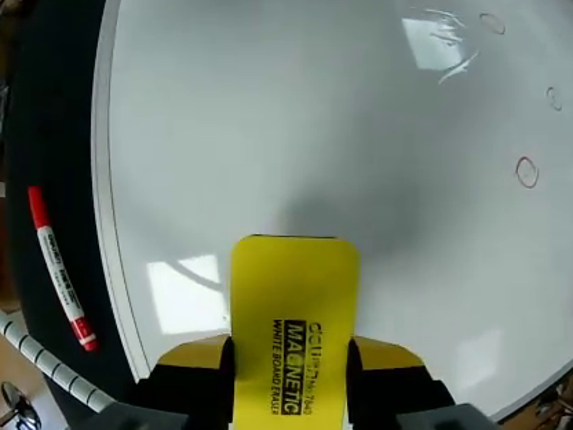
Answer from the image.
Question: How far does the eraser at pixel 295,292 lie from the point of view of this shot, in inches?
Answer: 4.2 in.

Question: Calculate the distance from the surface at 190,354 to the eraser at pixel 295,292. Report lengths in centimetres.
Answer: roughly 4.5 cm

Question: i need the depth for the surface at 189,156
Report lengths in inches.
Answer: 7.3 in, roughly.

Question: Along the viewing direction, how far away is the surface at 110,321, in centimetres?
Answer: Roughly 18.5 cm from the viewpoint.

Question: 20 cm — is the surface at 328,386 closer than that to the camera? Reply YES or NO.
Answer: YES

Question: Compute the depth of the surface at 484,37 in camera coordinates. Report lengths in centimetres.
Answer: About 19.5 cm from the camera.

